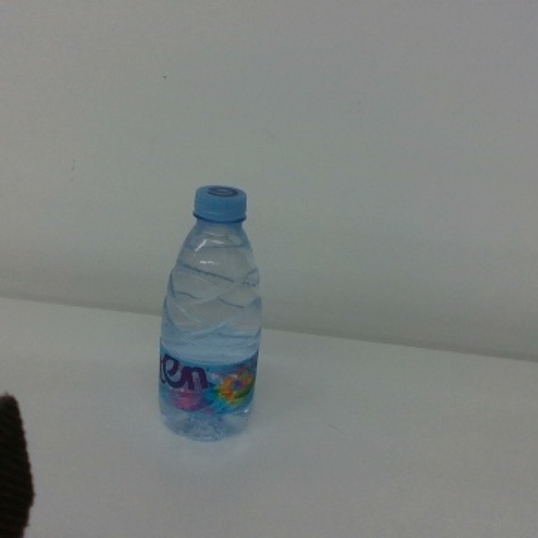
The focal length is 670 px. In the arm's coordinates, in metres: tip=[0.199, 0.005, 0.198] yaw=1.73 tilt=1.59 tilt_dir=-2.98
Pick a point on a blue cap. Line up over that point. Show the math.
Blue cap: pixel (218, 201)
Where the gripper would land: below the picture
Gap right in the picture ~ -0.033 m
Gap up in the picture ~ 0.285 m
Picture right, in the arm's axes = (cos(yaw), sin(yaw)) = (cos(1.73), sin(1.73)) = (-0.159, 0.987)
Picture up, in the arm's axes = (-sin(yaw), cos(yaw)) = (-0.987, -0.159)
Move = gap right * picture right + gap up * picture up = -0.033 * (-0.159, 0.987) + 0.285 * (-0.987, -0.159) = (-0.276, -0.078) m
New position = tip + move = (0.199, 0.005) + (-0.276, -0.078) = (-0.077, -0.073) m
Length of the move = sqrt((-0.276)**2 + (-0.078)**2) = 0.287 m
Lined up before the move (within 0.02 m)? 0.287 >= 0.02, so no
